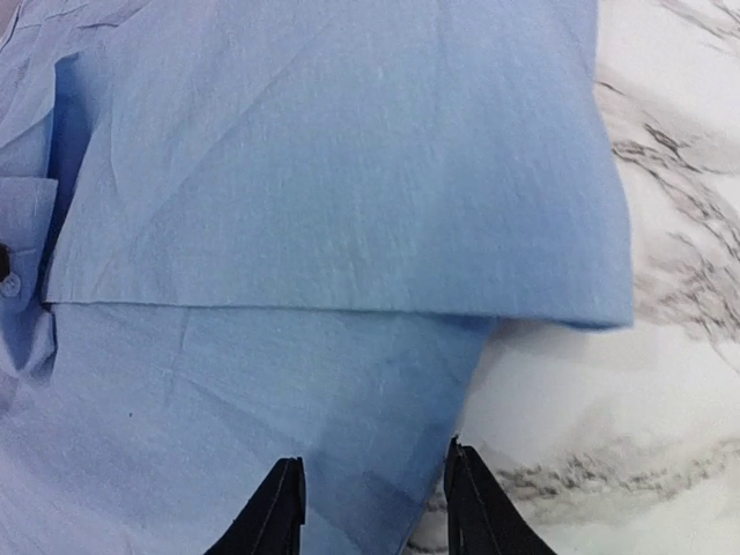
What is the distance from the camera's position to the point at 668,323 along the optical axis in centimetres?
9.1

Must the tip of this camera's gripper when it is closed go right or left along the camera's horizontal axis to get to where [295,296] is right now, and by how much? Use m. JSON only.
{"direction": "left", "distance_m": 0.021}

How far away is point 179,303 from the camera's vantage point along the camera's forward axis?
0.135m

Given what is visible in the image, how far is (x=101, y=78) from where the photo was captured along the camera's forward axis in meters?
0.183

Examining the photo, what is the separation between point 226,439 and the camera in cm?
12.1

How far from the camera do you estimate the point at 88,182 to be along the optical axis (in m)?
0.165

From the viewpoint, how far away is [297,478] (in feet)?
0.296

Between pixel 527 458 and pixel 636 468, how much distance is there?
0.114ft

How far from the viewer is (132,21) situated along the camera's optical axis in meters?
0.190

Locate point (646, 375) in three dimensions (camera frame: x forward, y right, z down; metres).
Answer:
(0.091, 0.082, 0.029)

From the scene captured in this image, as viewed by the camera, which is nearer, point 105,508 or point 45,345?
point 105,508

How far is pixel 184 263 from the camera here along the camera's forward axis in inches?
5.41

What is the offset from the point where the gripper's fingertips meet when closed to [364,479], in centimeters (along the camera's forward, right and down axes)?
(1.4, 0.0, 0.9)

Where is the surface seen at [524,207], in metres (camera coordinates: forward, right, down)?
(0.106, 0.047, -0.019)

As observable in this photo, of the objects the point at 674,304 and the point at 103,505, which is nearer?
the point at 674,304

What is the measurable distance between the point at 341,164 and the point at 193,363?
0.085m

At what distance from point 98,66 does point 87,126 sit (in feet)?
0.168

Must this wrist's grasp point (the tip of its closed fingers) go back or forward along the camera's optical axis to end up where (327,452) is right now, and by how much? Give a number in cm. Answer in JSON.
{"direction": "forward", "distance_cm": 1.8}

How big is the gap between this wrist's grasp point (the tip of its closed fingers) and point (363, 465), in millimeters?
15

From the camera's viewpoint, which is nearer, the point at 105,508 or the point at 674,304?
the point at 674,304

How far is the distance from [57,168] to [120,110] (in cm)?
5.2

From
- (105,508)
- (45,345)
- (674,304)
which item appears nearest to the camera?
(674,304)

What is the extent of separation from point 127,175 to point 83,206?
0.033m

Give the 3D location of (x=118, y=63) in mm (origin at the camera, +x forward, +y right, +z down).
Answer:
(182, -142, -124)

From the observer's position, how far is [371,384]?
11.2 centimetres

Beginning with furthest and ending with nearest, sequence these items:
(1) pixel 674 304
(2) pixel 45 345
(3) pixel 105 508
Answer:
1. (2) pixel 45 345
2. (3) pixel 105 508
3. (1) pixel 674 304

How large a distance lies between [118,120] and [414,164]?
0.154 metres
